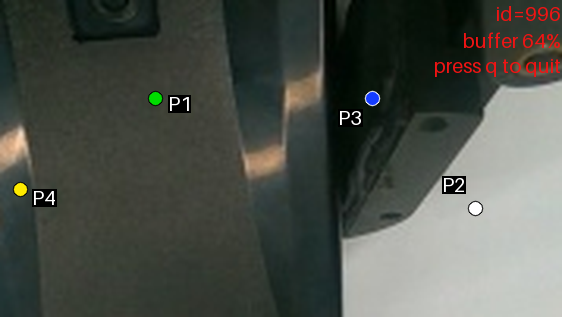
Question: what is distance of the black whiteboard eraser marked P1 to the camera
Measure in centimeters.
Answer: 7.4 cm from the camera.

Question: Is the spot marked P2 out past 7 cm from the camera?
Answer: Yes.

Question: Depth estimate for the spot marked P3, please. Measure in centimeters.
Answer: Maybe 7.4 cm.

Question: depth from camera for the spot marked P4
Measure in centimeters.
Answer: 7.8 cm from the camera.

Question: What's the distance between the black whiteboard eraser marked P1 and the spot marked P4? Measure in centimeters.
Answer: Straight line: 2.0 cm.

